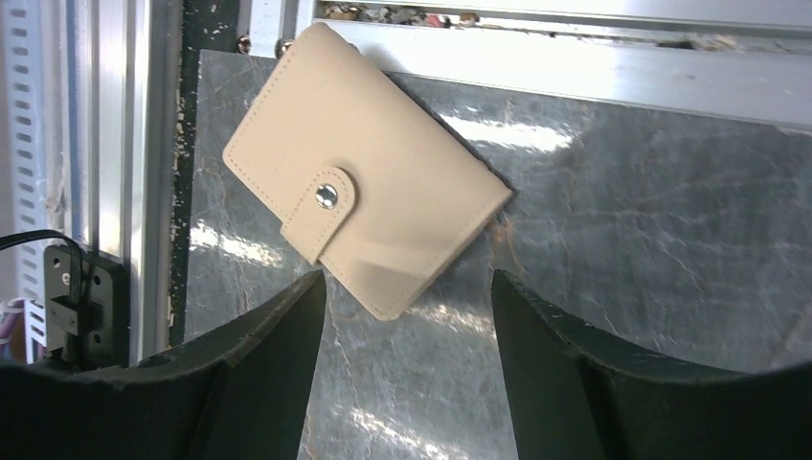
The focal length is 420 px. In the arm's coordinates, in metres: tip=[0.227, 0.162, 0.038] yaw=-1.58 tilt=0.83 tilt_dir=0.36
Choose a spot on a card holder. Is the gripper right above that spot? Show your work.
Card holder: at (379, 192)
Where the gripper would land: (419, 275)
Gap right in the picture ≈ -0.015 m
Gap up in the picture ≈ 0.032 m
Picture right, in the arm's axes = (cos(yaw), sin(yaw)) = (cos(-1.58), sin(-1.58)) = (-0.009, -1.000)
Picture up, in the arm's axes = (-sin(yaw), cos(yaw)) = (1.000, -0.009)
Move = gap right × picture right + gap up × picture up = -0.015 × (-0.009, -1.000) + 0.032 × (1.000, -0.009) = (0.032, 0.015) m
New position = tip + move = (0.227, 0.162) + (0.032, 0.015) = (0.259, 0.177) m
Distance to move = √(0.032² + 0.015²) = 0.035 m
Lined up (within 0.02 m)? 0.035 ≥ 0.02, so no
